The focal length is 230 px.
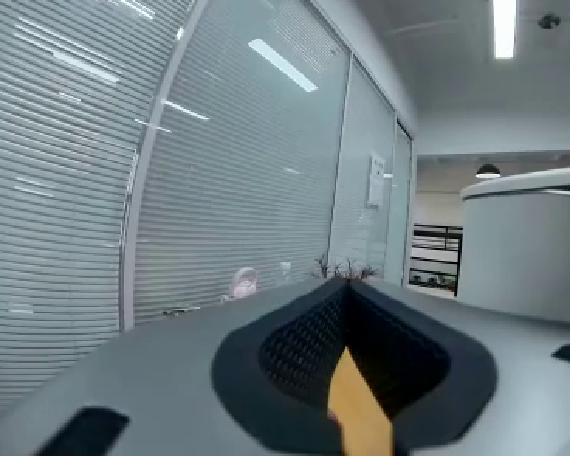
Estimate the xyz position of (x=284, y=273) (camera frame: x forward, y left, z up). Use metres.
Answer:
(0.809, 0.004, -0.153)

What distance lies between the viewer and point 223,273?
3.141 feet

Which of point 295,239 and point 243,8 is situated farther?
point 295,239

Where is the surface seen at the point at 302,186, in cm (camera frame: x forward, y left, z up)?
(120.7, -8.9, 21.1)

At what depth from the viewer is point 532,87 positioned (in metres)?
1.677

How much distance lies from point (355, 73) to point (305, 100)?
0.678m

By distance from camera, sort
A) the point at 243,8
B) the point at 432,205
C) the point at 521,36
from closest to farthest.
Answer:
the point at 243,8, the point at 521,36, the point at 432,205

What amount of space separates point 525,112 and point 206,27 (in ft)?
12.526

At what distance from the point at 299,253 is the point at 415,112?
2954mm

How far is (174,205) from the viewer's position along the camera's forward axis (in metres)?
0.777

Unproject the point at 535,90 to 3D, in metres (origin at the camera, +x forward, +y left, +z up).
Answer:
(1.658, -3.412, 1.737)

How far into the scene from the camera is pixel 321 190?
1325mm

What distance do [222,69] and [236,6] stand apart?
29.9cm

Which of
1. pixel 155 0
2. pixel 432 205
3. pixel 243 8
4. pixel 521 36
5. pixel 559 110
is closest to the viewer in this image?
pixel 155 0

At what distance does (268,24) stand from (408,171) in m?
2.558

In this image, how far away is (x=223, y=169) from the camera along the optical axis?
87.9 cm

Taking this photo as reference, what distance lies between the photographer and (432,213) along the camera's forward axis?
15.716 ft

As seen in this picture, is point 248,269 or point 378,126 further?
point 378,126

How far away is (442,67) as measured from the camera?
92.80 inches

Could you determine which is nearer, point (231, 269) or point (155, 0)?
point (155, 0)

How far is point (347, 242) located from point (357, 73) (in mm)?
1281

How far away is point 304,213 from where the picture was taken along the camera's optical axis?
1252 mm

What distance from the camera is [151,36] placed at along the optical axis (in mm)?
570
